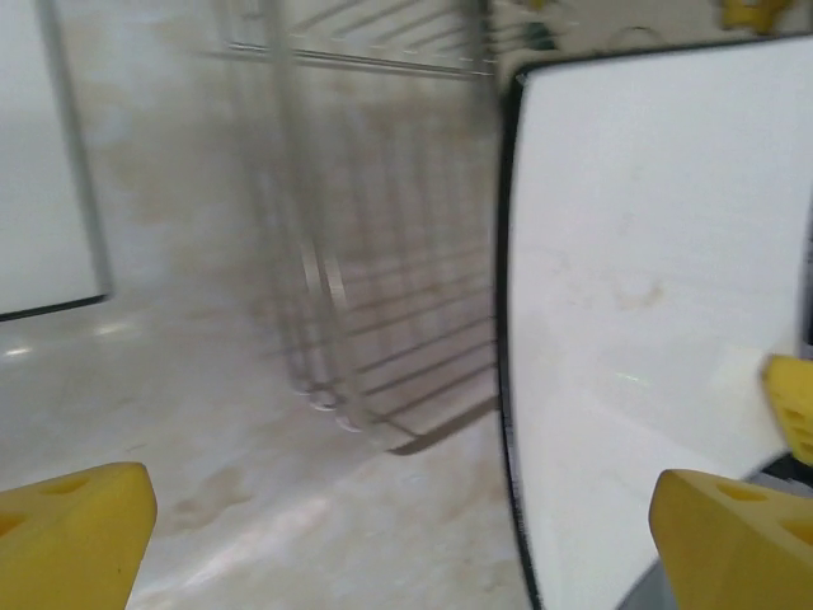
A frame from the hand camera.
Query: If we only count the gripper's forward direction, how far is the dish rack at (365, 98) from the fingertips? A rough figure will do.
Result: 12 inches.
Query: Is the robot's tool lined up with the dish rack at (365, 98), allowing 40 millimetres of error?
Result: No.
